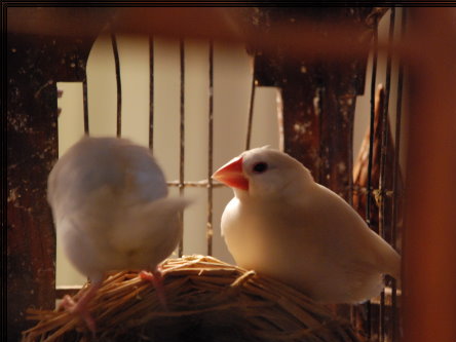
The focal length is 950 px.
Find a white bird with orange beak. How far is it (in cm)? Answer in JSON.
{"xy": [113, 213], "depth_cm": 34.3}
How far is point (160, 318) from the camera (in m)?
0.35
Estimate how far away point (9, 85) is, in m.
0.38
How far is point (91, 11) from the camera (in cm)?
33.7
